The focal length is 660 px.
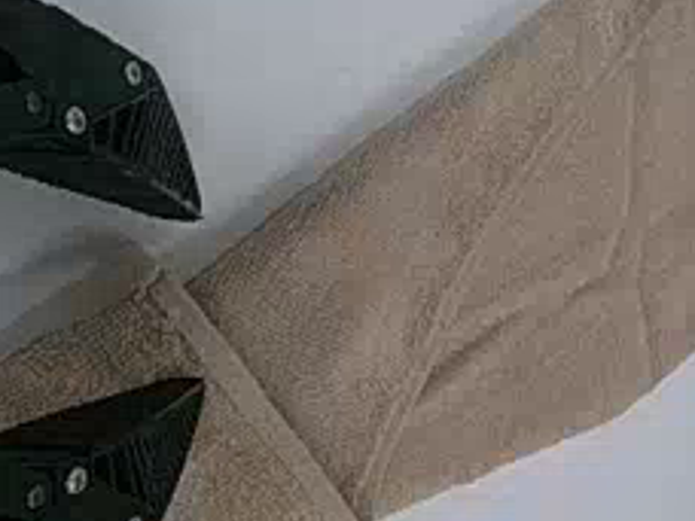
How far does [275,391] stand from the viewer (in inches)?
9.30

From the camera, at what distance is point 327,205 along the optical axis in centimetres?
23.8

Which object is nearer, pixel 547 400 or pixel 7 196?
pixel 7 196

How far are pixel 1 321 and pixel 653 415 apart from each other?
37.4 centimetres

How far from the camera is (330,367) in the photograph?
0.794 ft

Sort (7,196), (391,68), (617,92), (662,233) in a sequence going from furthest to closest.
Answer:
(662,233) → (617,92) → (391,68) → (7,196)

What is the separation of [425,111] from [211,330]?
11.3cm

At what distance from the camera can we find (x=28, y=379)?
0.21 meters

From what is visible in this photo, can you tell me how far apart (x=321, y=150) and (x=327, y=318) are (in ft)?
0.20

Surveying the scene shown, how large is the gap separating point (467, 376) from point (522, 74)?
0.411 ft

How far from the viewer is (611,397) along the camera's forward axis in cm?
32.4

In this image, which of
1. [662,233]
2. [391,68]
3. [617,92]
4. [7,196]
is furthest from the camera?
[662,233]

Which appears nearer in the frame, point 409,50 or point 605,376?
point 409,50

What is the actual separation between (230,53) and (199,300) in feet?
0.27

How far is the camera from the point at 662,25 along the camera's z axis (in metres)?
0.30

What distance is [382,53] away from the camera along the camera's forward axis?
247 millimetres

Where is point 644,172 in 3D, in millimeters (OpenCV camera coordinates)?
(147, -44, 314)

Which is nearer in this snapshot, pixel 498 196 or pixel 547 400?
pixel 498 196

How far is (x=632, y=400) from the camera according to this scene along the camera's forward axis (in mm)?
333

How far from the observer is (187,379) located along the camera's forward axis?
0.22m

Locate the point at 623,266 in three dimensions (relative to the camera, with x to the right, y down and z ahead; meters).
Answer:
(0.141, 0.003, 0.323)

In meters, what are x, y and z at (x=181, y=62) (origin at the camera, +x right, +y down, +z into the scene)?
(-0.051, -0.062, 0.218)

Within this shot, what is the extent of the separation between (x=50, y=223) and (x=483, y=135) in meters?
0.15
